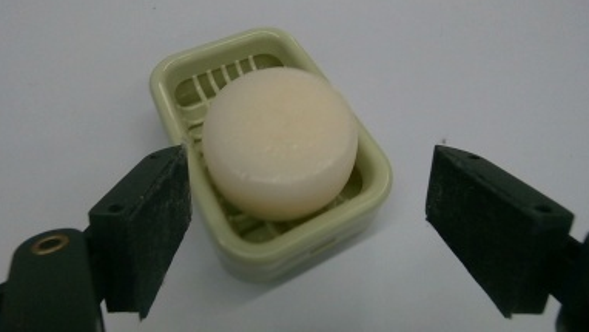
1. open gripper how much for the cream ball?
Around 65mm.
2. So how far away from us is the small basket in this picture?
Around 129mm.
